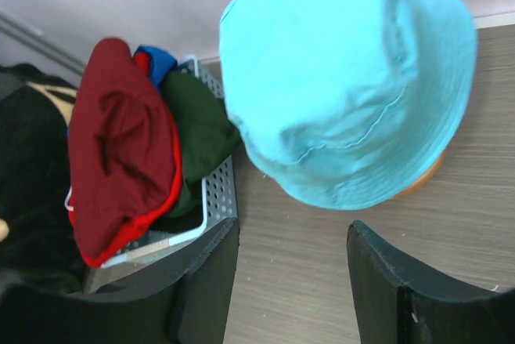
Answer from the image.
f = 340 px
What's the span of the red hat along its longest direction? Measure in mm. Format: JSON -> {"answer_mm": 274}
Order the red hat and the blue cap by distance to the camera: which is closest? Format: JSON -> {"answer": "blue cap"}
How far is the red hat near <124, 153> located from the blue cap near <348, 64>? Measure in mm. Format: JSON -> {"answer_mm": 360}
